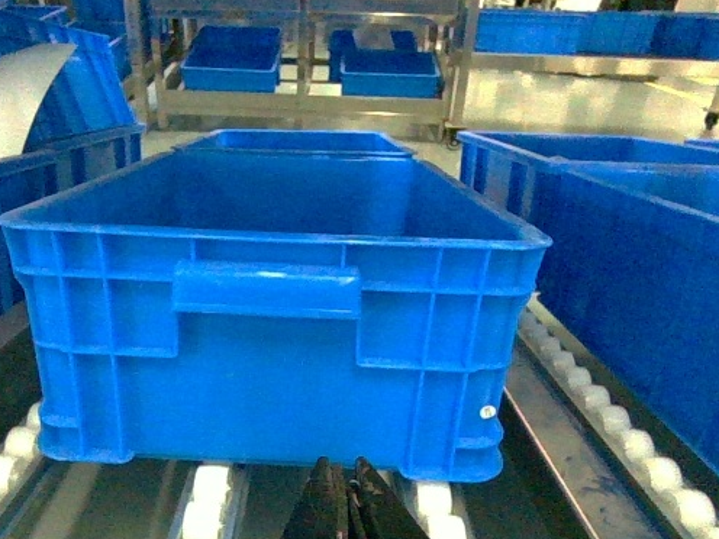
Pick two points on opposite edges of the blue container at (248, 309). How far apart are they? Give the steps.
Actual size ≈ 28.5 cm
Endpoints: (28, 298), (514, 323)
Size in the image = √((514 - 28)² + (323 - 298)²) = 487 px
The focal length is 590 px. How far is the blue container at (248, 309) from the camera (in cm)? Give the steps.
Distance = focal length · actual size / size in the image = 590 · 28.5 / 487 = 34.5 cm
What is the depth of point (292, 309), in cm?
31.7
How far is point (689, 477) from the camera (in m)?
0.428
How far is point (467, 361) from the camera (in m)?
0.341
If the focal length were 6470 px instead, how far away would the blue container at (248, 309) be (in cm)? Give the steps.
Distance = focal length · actual size / size in the image = 6470 · 28.5 / 487 = 378.6 cm
